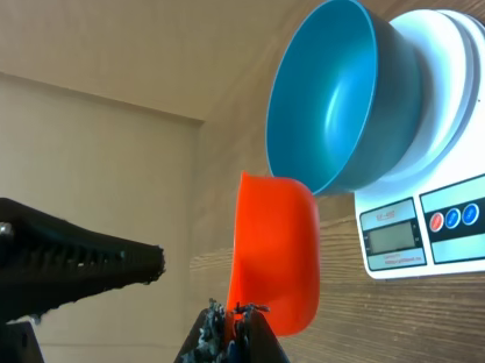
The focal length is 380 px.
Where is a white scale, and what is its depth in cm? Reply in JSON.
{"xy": [446, 214], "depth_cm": 28.0}
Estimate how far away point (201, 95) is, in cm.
90.1
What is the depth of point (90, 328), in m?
0.873
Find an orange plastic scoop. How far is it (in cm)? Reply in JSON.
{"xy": [275, 278], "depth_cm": 12.5}
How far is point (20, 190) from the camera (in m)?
0.877
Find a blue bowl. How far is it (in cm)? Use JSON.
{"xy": [344, 104], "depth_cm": 38.4}
